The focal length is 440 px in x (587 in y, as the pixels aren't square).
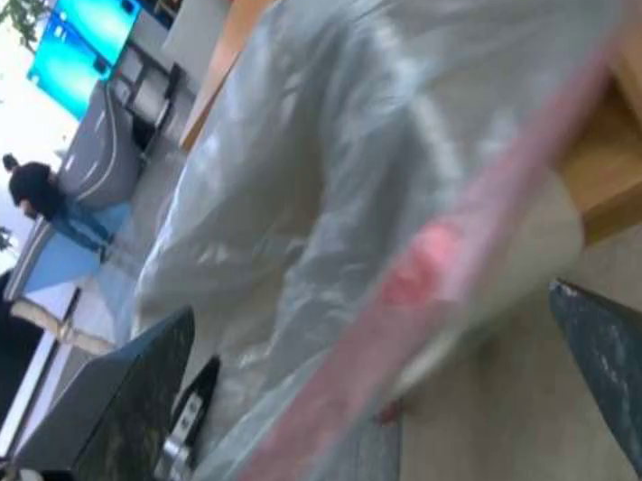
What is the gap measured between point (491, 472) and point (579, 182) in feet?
0.939

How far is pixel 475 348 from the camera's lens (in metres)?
0.615

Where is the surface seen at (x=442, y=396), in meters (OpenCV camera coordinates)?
(0.177, 0.170, 0.626)

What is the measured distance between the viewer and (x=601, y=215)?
519mm

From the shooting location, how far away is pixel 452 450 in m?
0.583

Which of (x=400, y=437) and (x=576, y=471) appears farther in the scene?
(x=400, y=437)

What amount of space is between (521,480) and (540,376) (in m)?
0.096

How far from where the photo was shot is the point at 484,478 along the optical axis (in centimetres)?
53.4

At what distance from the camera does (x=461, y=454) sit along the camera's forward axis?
1.870ft

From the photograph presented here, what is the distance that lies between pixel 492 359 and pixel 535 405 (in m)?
0.079

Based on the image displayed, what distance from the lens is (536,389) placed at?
1.710 ft

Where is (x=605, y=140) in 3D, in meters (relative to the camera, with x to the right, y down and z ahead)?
(0.337, -0.089, 0.508)

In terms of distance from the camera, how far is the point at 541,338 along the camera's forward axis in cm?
54.1

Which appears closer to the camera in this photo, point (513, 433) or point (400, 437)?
point (513, 433)

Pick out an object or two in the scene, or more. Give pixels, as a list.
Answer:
- pink band [420, 279]

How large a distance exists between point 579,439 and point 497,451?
0.099m

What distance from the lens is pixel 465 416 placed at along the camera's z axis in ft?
1.925
